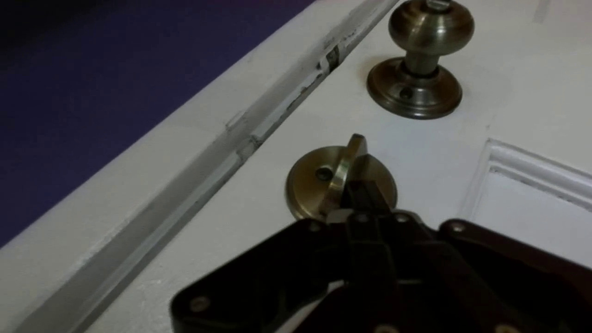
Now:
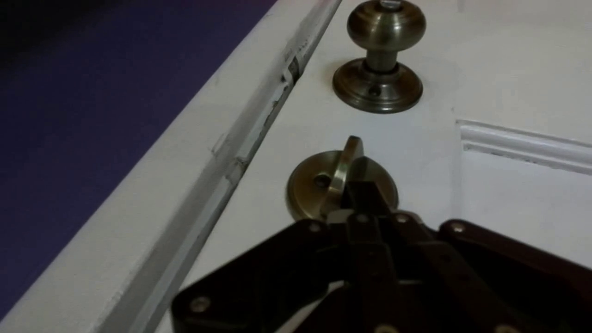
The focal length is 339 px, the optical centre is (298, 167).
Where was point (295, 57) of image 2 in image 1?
[336, 46]
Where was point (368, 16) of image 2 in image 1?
[411, 16]
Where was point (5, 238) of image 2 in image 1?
[40, 169]
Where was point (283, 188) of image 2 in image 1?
[285, 177]
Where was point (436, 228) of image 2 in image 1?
on the gripper
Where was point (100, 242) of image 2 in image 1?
[107, 189]
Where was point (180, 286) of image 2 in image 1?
[167, 244]
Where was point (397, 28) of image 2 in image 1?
[440, 32]
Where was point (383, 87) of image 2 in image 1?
[417, 91]
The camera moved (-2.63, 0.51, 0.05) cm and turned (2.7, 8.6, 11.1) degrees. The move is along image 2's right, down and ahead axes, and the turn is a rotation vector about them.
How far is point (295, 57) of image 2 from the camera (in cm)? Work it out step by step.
In image 1: (336, 46)
Lens distortion: small
Corrected for the turn = (336, 46) rotated by (-2.7, -8.6, -11.1) degrees = (263, 64)
Parallax in x = 263 − 295 = -32 px
Pixels from centre = 263 − 298 = -35 px
Depth = (focal length × move right − pixels from centre × move ahead) ÷ parallax = (339 × (-2.63) − (-35) × 0.05) ÷ (-32) = (-891.57 − (-1.75)) ÷ (-32) = -889.82 ÷ (-32) = 27.8 cm
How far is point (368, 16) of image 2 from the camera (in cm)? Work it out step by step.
In image 1: (411, 16)
Lens distortion: small
Corrected for the turn = (411, 16) rotated by (-2.7, -8.6, -11.1) degrees = (328, 26)
Parallax in x = 328 − 368 = -40 px
Pixels from centre = 328 − 298 = 30 px
Depth = (focal length × move right − pixels from centre × move ahead) ÷ parallax = (339 × (-2.63) − 30 × 0.05) ÷ (-40) = (-891.57 − 1.5) ÷ (-40) = -893.07 ÷ (-40) = 22.3 cm
